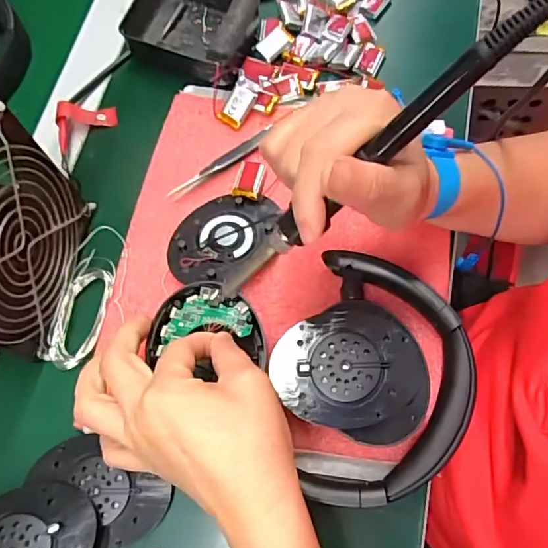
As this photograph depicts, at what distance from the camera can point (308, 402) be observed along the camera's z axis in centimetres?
27.8

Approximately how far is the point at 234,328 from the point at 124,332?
6.6cm

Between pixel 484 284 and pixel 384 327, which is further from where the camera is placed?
pixel 484 284

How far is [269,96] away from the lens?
1.317 ft

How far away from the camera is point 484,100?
0.64 meters

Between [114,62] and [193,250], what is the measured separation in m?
0.20

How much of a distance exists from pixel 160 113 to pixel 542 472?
0.38 m

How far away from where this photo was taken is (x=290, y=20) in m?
0.45

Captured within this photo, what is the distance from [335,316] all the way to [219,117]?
19.6cm

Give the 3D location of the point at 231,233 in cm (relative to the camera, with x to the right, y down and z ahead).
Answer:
(-2.8, -2.7, 35.3)

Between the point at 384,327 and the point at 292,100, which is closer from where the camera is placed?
the point at 384,327

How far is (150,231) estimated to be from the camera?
368 mm

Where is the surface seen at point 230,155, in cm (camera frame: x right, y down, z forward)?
(-3.0, -8.7, 38.5)

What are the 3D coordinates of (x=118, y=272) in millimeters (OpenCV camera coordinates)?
(-107, 1, 359)

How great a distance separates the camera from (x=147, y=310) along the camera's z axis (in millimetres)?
345

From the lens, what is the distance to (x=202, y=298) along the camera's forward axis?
328 millimetres

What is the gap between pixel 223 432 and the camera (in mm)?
229

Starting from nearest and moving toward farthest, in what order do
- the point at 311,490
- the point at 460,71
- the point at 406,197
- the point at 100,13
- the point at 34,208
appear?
the point at 460,71, the point at 406,197, the point at 311,490, the point at 34,208, the point at 100,13

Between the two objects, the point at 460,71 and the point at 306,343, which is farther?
the point at 306,343

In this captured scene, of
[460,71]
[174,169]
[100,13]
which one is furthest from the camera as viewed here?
[100,13]

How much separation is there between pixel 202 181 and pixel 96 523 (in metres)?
0.24

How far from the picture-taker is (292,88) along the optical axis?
412 millimetres

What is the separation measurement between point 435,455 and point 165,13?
426 millimetres
